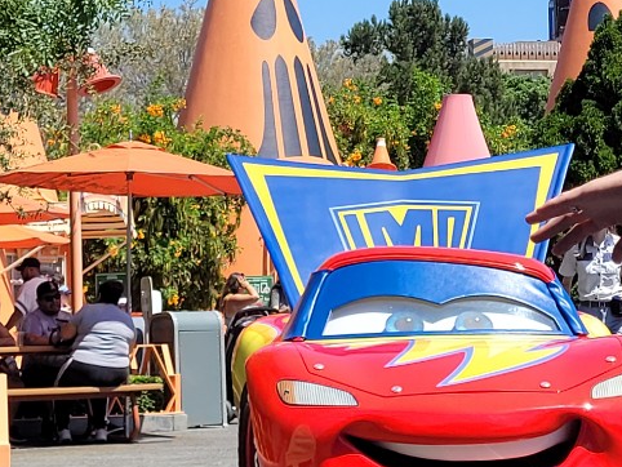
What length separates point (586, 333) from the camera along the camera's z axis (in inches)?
344

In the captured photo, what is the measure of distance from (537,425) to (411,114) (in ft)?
136

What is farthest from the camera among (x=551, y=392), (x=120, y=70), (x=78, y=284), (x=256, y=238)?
(x=120, y=70)

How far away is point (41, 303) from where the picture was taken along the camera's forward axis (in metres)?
16.3

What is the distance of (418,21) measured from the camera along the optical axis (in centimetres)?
7063

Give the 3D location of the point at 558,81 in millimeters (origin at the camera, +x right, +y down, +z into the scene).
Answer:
(5562, -3412, 39726)

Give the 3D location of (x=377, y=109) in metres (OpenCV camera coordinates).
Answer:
(1.53, -2.87, 40.85)

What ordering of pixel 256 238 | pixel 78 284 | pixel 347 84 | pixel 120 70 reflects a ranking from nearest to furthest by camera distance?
pixel 78 284, pixel 256 238, pixel 347 84, pixel 120 70

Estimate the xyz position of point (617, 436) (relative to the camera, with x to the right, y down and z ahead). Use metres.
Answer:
(1.33, 0.88, 7.69)

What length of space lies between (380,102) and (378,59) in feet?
100.0

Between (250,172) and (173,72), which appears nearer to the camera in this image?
(250,172)

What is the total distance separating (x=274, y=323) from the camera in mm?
9771

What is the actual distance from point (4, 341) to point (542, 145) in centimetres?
894

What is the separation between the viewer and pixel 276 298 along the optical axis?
1884 centimetres

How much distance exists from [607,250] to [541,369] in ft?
27.6

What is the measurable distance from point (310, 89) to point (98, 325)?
54.9 ft

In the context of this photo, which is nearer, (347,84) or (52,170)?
(52,170)

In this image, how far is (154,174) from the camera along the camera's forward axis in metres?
17.2

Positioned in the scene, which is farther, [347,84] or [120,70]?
[120,70]

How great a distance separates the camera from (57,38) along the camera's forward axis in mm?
12215

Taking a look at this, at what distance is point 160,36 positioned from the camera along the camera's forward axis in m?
61.7

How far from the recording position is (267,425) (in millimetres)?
7848

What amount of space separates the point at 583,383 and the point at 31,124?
25.0 metres
